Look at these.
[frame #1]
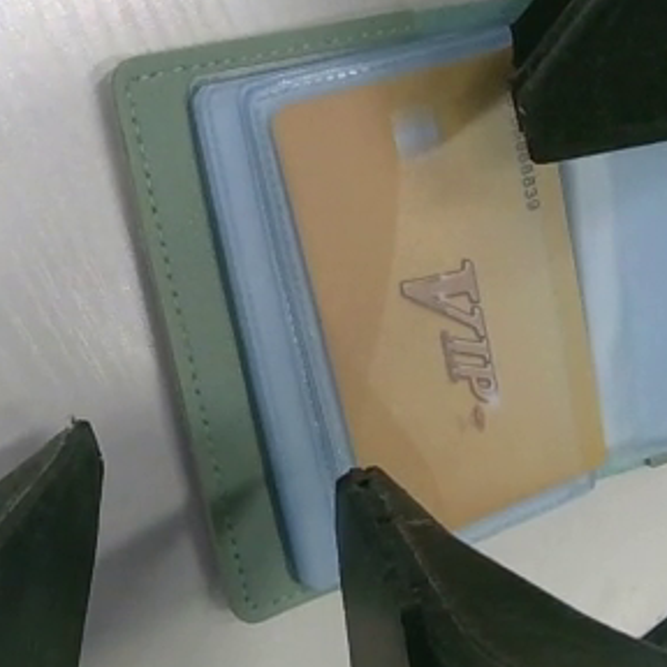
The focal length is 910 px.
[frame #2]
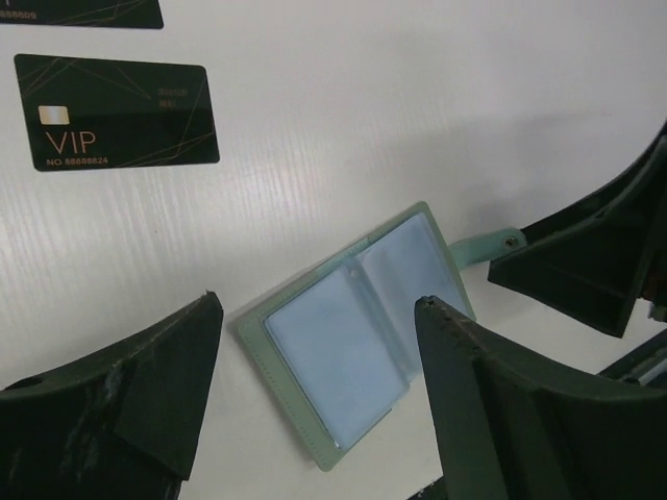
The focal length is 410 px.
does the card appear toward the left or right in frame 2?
left
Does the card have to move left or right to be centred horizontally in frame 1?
left
